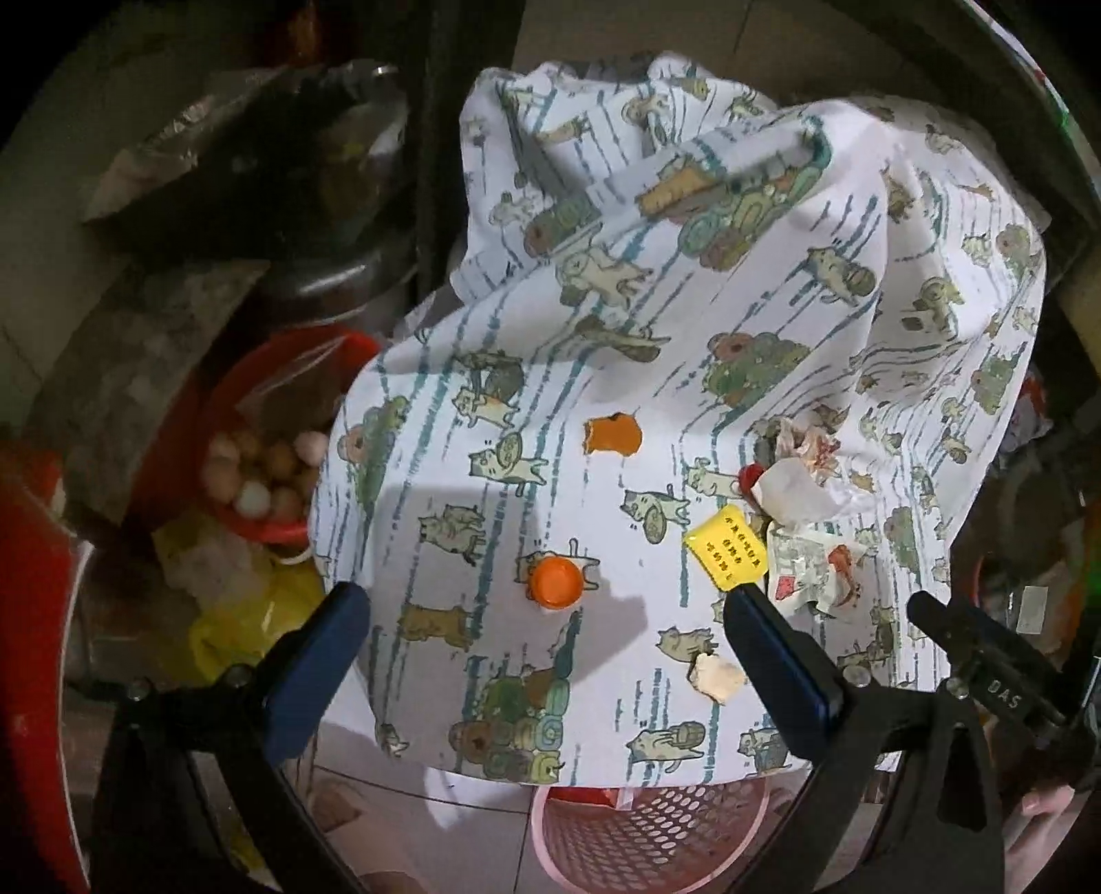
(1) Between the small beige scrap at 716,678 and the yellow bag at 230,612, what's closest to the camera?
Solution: Closer: the small beige scrap
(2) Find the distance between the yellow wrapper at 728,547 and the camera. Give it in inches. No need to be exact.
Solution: Looks like 11 in.
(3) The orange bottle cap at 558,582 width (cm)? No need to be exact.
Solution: It measures about 3 cm.
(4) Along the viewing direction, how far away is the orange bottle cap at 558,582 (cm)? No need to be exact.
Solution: The orange bottle cap at 558,582 sits about 24 cm away.
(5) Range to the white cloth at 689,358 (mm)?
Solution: That's 248 mm.
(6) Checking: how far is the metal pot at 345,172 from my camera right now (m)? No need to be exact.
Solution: I'd estimate 0.25 m.
